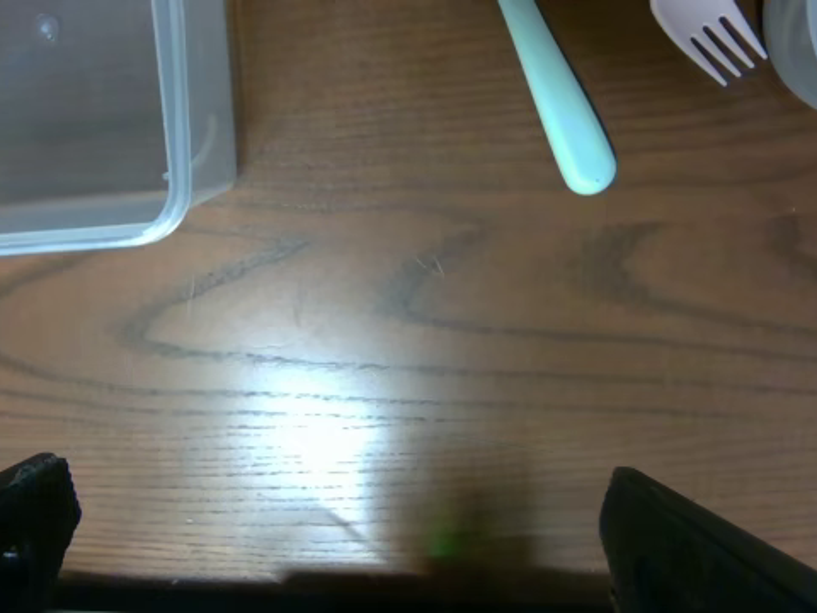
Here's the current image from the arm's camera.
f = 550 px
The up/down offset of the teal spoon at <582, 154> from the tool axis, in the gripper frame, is 32mm up.
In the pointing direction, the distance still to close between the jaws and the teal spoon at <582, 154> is 169mm.
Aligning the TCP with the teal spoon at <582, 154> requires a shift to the right.
